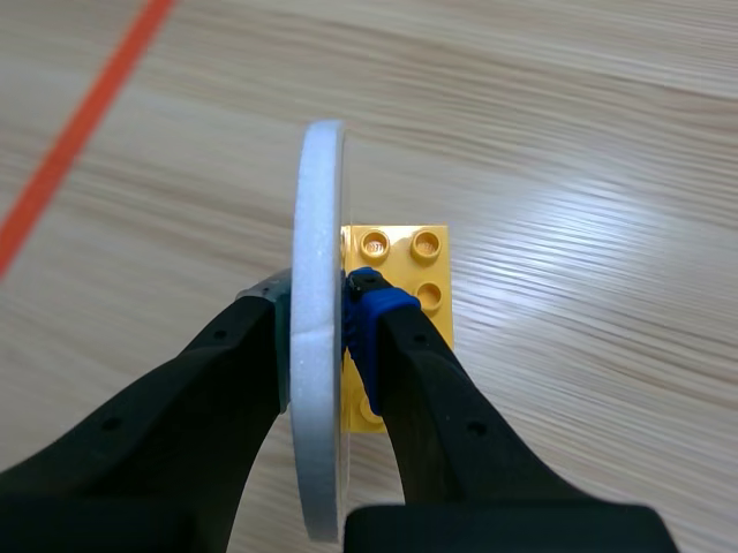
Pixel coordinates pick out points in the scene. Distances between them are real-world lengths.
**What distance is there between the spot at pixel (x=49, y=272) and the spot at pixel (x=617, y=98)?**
Around 329 millimetres.

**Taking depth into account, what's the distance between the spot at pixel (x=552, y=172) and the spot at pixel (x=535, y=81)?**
I'd say 61 millimetres.

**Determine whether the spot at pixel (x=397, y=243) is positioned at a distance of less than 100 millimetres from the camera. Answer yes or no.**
No

